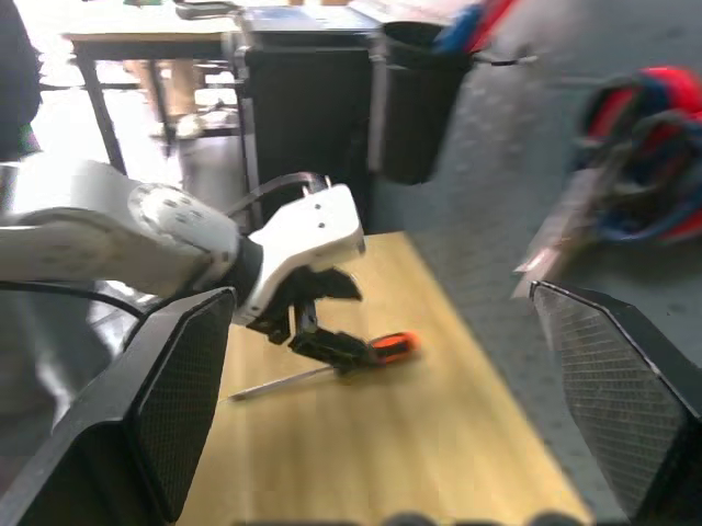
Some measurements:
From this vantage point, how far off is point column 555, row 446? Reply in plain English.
Somewhere near 0.340 m.
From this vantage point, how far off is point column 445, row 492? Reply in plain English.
Somewhere near 0.320 m.
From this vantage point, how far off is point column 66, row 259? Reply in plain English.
Somewhere near 0.211 m.
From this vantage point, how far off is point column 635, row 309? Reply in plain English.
Somewhere near 0.078 m.
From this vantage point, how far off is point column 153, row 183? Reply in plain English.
Somewhere near 0.250 m.
